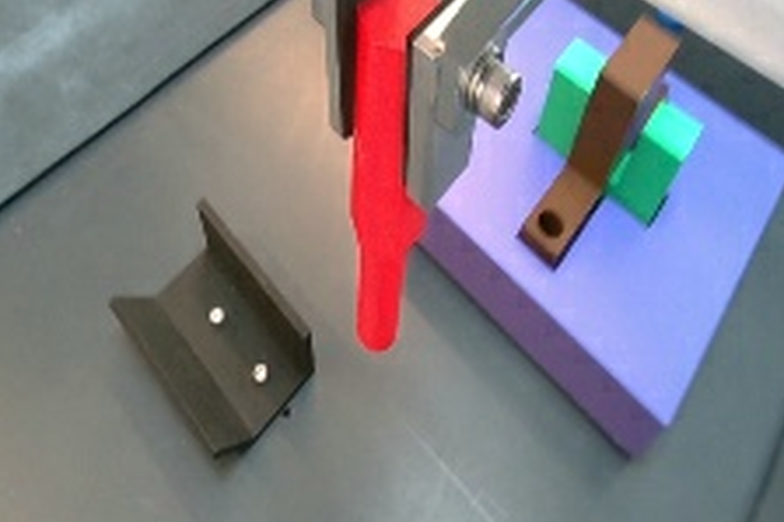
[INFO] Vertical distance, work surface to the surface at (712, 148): 5.4 centimetres.
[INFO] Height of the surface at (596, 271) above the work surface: 5.4 centimetres.
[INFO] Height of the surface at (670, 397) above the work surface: 5.4 centimetres.
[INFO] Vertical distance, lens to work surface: 37.5 centimetres.
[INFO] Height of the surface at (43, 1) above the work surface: 6.8 centimetres.
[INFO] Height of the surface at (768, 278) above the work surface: 0.0 centimetres.
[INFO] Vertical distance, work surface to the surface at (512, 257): 5.3 centimetres.
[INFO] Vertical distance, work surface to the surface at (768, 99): 3.3 centimetres.
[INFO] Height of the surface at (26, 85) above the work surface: 4.1 centimetres.
